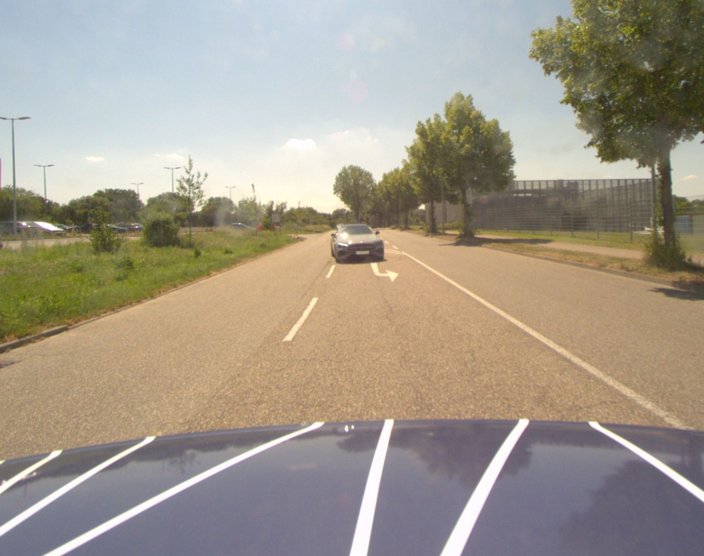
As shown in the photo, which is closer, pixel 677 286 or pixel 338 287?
pixel 677 286

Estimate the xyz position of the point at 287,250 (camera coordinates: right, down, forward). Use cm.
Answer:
(-388, -184, 2532)

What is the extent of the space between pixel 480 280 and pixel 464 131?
13548 mm

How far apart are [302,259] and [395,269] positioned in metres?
6.35

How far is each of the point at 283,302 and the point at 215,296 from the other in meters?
2.29

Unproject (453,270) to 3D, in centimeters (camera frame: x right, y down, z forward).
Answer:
(317, -24, 1210)

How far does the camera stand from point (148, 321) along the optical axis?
7988 millimetres

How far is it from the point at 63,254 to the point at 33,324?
9.03 meters

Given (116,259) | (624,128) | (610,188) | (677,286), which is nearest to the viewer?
(677,286)

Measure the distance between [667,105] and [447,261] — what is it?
8.25m

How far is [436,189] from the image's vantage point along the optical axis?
32.3 m

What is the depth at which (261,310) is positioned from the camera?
8.29 meters

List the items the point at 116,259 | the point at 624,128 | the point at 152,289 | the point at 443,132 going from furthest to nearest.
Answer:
the point at 443,132, the point at 116,259, the point at 152,289, the point at 624,128

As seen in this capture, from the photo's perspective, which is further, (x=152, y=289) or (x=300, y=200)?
(x=300, y=200)

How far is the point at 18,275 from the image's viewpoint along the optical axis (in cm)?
1084

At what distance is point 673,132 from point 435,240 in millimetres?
19433

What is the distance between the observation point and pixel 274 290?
10557 mm

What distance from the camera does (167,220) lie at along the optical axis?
65.3 ft

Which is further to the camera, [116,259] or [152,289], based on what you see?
[116,259]

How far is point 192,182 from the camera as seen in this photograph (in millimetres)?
20979

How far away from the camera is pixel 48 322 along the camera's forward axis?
7240 mm

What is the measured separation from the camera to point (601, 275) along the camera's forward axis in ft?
30.6

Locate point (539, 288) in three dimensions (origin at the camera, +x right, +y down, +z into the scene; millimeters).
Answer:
(4231, 224, 8674)
